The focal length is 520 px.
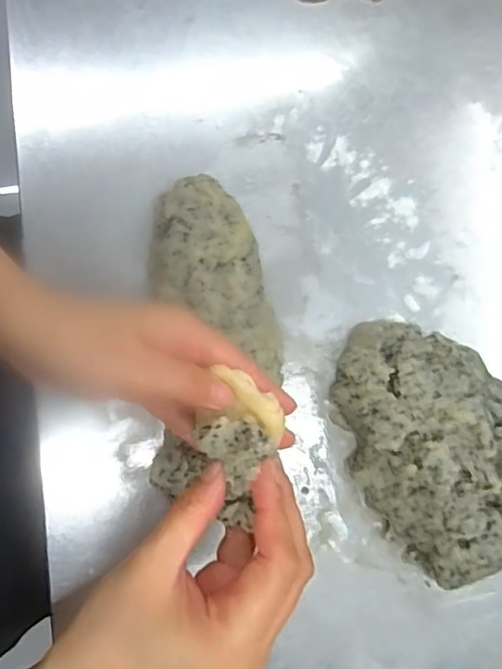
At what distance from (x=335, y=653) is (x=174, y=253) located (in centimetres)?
25.7

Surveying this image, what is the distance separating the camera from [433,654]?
364 millimetres

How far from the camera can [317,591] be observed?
1.169 feet

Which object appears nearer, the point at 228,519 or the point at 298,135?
the point at 228,519

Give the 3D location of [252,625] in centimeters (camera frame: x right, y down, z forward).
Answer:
(-0.3, 11.0, 22.8)

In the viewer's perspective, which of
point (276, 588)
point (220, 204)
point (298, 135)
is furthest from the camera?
point (298, 135)

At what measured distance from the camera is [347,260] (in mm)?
357

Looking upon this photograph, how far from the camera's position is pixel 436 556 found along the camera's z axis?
34.0cm

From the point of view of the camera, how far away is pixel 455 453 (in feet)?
1.071

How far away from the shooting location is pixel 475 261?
0.370m

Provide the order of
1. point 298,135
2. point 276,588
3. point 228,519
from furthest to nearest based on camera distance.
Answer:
point 298,135, point 228,519, point 276,588

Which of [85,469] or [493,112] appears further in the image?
[493,112]

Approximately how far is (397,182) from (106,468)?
27.2cm

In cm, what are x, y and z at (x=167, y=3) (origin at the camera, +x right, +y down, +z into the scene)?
(-6.1, -24.4, 33.8)

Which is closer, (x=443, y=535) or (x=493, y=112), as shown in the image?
(x=443, y=535)

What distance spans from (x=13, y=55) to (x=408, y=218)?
30.1 centimetres

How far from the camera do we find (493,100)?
0.370 meters

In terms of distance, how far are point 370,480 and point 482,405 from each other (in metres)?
0.079

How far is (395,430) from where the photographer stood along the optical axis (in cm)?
32.6

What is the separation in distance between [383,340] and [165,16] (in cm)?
27.2

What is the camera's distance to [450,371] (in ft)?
1.104

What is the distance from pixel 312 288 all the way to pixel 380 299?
4.5cm

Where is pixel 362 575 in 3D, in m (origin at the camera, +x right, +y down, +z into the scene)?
(0.062, 0.140, 0.359)
